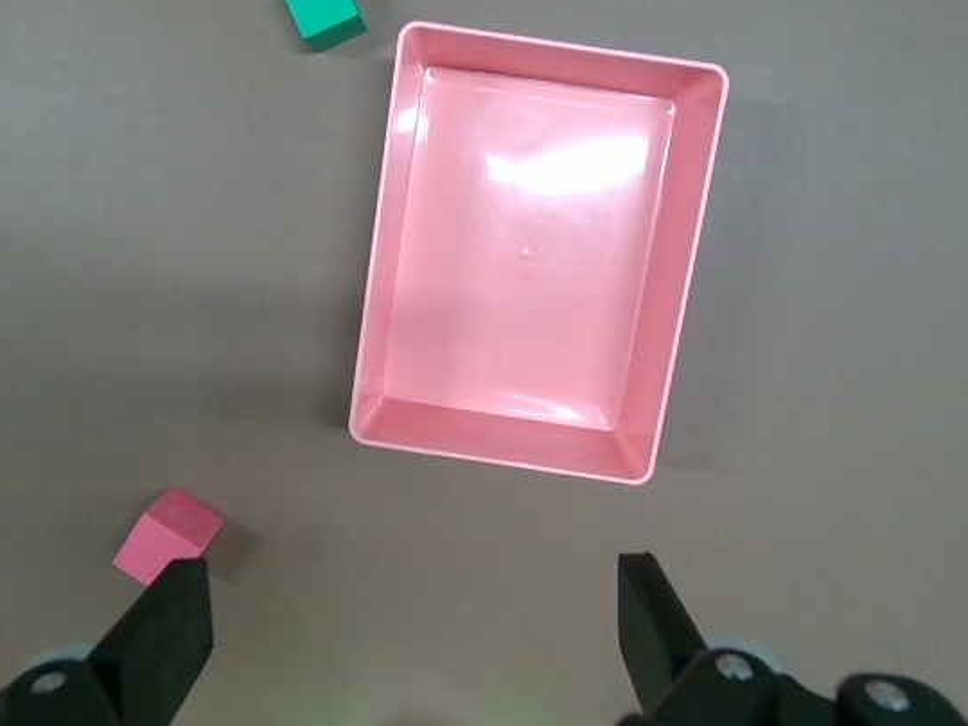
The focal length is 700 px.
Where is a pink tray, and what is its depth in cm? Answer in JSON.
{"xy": [546, 175], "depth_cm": 60.9}
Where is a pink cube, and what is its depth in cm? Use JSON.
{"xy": [178, 525], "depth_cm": 62.9}
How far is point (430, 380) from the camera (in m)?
0.643
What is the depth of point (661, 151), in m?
0.603
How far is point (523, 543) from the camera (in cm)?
66.3
